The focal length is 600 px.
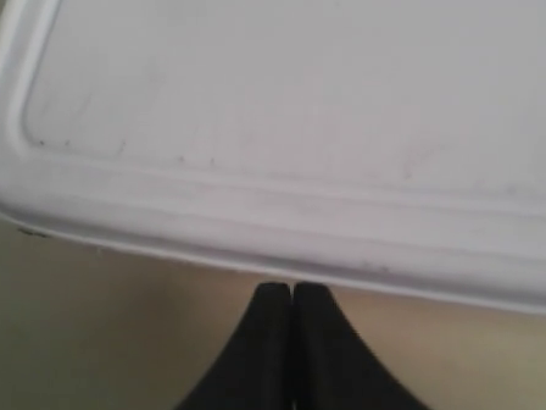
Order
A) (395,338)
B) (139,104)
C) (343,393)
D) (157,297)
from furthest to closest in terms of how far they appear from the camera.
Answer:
(157,297) > (395,338) > (139,104) > (343,393)

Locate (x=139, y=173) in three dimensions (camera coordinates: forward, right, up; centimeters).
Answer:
(12.6, -2.8, 0.7)

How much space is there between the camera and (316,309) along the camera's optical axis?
0.339ft

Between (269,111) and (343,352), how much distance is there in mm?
52

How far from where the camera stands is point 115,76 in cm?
13.7

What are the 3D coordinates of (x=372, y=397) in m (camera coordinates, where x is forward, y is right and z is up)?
(0.078, 0.013, -0.024)

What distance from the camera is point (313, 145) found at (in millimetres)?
115

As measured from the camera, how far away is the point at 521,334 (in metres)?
0.15

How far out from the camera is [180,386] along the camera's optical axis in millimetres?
178

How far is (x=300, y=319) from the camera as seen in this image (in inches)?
3.98

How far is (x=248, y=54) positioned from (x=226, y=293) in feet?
0.26

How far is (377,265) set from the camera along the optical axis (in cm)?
10.4

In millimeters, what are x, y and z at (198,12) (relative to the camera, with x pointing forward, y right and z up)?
(136, -17, 44)

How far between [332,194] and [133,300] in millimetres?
103

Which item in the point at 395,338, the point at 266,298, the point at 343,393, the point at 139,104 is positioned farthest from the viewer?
the point at 395,338

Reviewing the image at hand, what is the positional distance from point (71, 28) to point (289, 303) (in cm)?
8.9

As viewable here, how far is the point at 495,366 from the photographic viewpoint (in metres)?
0.15

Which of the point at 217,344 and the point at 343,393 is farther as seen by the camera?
the point at 217,344

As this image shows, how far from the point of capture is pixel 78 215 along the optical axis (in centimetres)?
12.9

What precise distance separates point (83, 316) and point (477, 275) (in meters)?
0.14

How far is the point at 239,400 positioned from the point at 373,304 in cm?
9.2

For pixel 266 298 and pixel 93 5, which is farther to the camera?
pixel 93 5

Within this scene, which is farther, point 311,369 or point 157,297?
point 157,297
